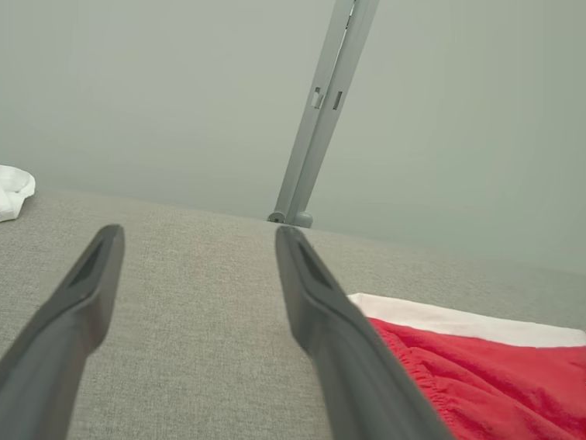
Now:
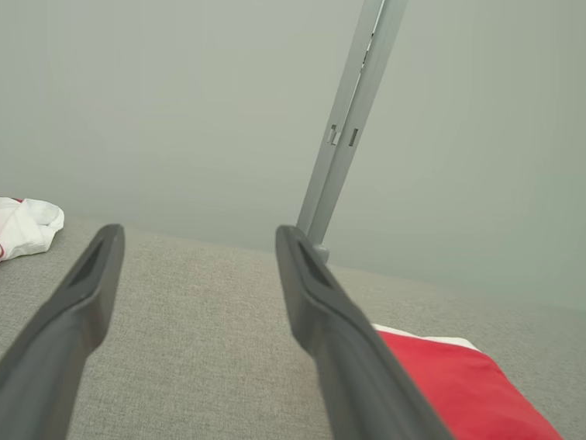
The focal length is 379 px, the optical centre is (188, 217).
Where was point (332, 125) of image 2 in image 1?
[316, 88]
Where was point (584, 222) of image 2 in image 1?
[564, 185]
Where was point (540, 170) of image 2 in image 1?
[523, 133]
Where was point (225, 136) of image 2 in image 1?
[205, 100]
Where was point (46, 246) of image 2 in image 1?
[14, 213]
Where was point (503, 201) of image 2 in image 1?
[485, 164]
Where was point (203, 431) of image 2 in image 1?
[180, 395]
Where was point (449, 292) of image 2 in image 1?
[431, 254]
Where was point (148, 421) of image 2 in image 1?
[122, 388]
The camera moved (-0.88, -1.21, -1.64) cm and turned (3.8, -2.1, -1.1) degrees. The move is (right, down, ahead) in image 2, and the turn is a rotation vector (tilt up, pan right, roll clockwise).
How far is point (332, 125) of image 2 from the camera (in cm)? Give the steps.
Match in image 1: (316, 88)
Lens distortion: small
With the camera's turn undone = (316, 88) rotated by (-3.8, 2.1, 1.1) degrees = (331, 117)
Parallax in y = 117 − 125 = -8 px, too small to triangulate
Estimated depth ≈ 68.6 cm
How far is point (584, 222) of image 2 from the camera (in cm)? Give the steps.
Match in image 1: (564, 185)
Lens distortion: too large to triangulate
Estimated depth ≈ 74.8 cm
